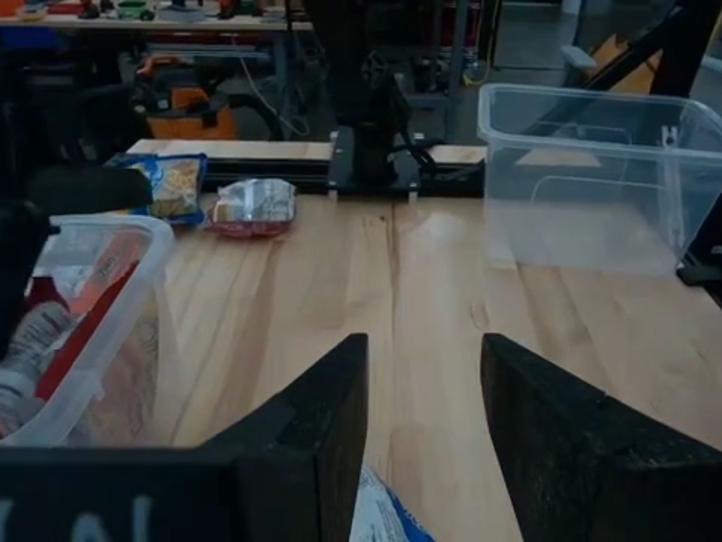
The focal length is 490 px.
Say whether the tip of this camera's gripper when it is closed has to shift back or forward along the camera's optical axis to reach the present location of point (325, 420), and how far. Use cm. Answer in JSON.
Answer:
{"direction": "back", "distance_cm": 4.2}

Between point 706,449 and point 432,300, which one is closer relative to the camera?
point 706,449

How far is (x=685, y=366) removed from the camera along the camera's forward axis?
1.348 feet

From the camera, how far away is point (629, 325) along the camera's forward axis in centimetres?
45.5

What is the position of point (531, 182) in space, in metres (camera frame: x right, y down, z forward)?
(0.170, -0.087, 0.475)

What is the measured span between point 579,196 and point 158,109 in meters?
2.135

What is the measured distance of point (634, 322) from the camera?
0.457 meters

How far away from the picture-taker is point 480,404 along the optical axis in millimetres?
384

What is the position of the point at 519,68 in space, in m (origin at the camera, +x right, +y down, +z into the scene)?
(1.226, -1.560, 3.690)

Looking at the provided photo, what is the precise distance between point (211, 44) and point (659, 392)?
3.228 m

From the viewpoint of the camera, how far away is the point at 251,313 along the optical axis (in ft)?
1.566

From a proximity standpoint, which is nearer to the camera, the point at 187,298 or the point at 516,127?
the point at 187,298

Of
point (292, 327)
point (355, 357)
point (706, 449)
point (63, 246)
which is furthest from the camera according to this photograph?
point (292, 327)

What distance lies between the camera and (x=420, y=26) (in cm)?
327.7

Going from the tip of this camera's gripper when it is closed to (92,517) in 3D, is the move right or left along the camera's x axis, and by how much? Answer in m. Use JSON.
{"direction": "left", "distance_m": 0.036}

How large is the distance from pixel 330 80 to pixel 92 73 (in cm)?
250.8

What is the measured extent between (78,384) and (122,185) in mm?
96

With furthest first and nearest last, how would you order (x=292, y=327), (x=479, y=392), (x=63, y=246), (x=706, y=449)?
(x=292, y=327) → (x=479, y=392) → (x=63, y=246) → (x=706, y=449)

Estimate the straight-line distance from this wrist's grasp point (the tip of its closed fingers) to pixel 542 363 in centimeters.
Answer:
2.7

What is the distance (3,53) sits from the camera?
8.641ft

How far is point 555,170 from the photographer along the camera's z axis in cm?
46.0

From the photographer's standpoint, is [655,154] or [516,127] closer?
[655,154]

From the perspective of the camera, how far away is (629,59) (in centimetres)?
55.2

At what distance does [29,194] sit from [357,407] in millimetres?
216

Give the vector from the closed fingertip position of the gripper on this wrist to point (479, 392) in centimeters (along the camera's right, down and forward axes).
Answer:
(8.1, 7.9, 28.5)

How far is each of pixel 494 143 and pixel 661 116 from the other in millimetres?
264

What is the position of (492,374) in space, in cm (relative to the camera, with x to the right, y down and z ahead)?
(2.6, 2.0, 9.5)
